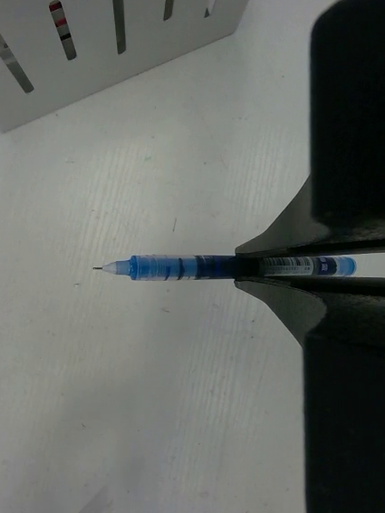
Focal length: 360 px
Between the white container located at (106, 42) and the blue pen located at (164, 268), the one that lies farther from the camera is the white container.
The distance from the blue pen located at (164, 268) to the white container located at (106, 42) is 155 mm.
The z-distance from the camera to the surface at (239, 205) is 272 mm.
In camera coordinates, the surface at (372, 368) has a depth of 31 mm.
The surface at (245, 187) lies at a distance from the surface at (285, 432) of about 193 mm.
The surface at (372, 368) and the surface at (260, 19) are 314 mm apart.
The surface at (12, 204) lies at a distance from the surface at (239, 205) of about 163 mm.
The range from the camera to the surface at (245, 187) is 273 mm.
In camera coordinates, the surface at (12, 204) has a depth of 249 mm.
